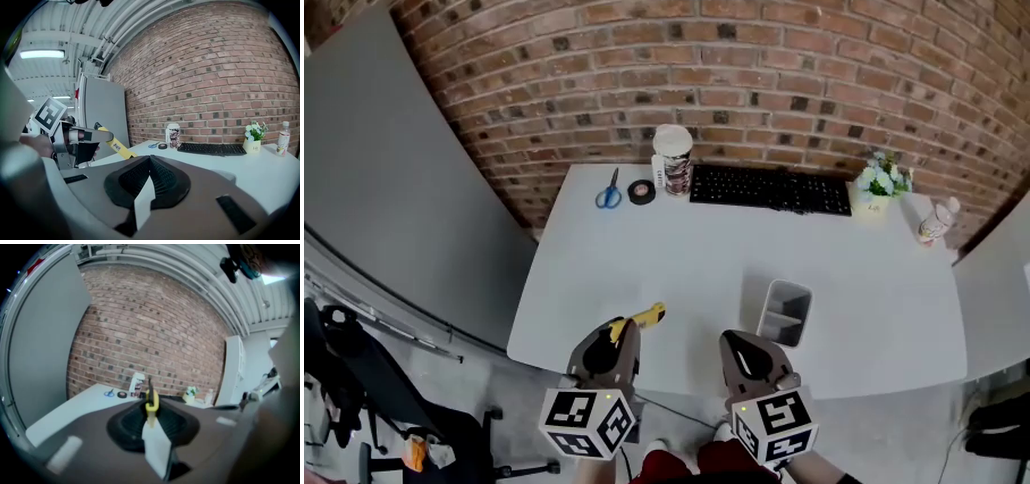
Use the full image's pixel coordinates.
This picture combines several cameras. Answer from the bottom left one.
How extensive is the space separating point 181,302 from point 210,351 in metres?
0.787

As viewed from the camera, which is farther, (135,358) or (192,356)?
(192,356)

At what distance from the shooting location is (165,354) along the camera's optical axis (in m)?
0.662

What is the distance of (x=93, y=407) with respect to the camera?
25.6 cm

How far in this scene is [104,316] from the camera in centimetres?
51.1

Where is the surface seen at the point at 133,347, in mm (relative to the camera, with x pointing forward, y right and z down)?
(589, -146, -139)

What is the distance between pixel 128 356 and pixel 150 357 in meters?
0.189

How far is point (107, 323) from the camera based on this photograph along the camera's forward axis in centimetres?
52.2

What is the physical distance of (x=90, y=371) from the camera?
1.657 ft

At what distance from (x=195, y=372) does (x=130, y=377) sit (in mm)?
743

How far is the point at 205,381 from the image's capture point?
0.828 metres

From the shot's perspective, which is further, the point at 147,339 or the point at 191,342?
the point at 191,342

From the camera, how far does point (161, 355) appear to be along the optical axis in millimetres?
652

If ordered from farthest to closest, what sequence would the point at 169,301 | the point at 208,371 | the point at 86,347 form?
the point at 208,371 → the point at 169,301 → the point at 86,347

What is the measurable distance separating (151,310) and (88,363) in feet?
2.543

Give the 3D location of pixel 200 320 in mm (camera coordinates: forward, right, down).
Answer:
(781, 716, -624)

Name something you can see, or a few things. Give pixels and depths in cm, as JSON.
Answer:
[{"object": "knife", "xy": [151, 403], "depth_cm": 8.2}]

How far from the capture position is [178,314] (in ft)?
2.254
